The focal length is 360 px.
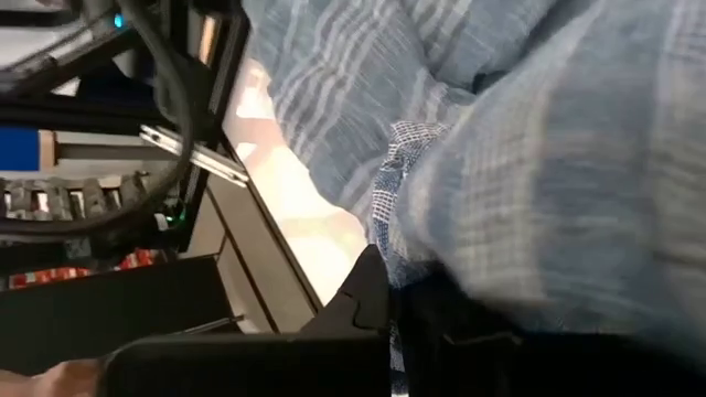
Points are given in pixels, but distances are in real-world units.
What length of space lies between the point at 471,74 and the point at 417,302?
19.2 cm

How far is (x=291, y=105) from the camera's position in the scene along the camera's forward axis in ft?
1.080

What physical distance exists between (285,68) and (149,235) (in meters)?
0.446

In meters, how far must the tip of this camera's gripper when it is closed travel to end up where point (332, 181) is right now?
0.193

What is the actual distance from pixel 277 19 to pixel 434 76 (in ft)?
0.612

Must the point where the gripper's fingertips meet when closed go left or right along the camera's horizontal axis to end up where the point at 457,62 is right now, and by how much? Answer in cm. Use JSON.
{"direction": "right", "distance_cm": 5.6}

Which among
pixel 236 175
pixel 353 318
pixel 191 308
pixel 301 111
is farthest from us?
pixel 191 308

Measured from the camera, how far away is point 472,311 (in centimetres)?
6.6

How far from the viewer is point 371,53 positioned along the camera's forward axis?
26.5cm

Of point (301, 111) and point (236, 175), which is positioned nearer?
point (301, 111)

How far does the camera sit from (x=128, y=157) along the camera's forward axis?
6.723 ft

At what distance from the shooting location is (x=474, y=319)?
63 mm

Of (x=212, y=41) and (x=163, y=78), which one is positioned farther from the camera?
(x=212, y=41)

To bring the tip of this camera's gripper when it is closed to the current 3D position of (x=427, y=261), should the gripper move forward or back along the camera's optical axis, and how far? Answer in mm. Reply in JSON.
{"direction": "back", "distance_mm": 23}

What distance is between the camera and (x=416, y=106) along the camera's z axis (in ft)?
0.800

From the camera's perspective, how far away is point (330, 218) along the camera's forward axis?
1.183 feet

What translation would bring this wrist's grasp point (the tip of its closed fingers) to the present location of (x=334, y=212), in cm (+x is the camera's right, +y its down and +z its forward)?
(-3.0, -0.6, 24.6)

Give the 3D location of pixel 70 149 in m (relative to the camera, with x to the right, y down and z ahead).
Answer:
(-1.485, -0.264, 1.849)

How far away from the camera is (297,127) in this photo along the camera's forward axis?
328 millimetres

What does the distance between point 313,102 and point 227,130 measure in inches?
10.46

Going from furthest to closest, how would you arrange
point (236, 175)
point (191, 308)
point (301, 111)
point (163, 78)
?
point (191, 308), point (236, 175), point (301, 111), point (163, 78)

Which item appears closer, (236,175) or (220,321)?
(236,175)

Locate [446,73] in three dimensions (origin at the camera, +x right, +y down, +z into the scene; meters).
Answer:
(0.060, -0.084, 0.235)

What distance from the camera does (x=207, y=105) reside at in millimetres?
538

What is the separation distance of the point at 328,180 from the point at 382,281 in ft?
0.743

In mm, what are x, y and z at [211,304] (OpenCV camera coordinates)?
(-976, 716, 2431)

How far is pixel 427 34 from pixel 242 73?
329 millimetres
